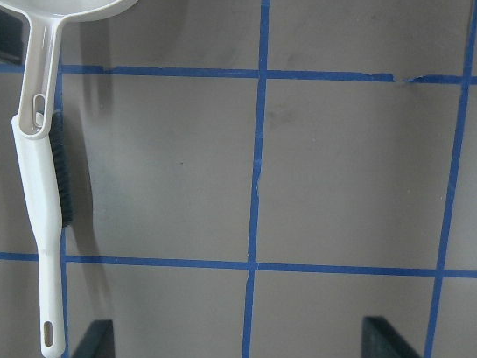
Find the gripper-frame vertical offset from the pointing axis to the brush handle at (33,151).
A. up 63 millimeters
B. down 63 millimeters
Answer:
A
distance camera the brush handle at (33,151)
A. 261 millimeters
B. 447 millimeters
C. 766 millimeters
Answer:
B
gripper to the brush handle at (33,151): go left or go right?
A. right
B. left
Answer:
B
